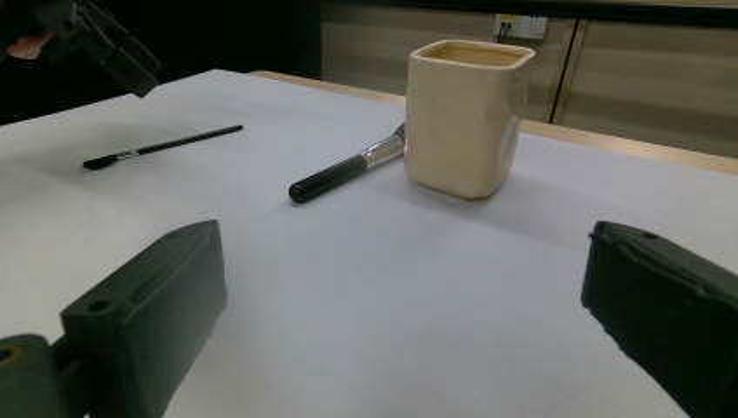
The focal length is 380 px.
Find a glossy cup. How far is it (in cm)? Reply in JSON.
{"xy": [465, 117], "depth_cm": 27.4}
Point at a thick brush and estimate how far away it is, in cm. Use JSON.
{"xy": [348, 169], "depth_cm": 33.9}
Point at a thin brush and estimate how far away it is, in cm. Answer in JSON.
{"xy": [162, 147], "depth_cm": 40.8}
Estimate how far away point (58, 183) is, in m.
0.348
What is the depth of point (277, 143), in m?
0.415
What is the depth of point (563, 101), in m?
1.405
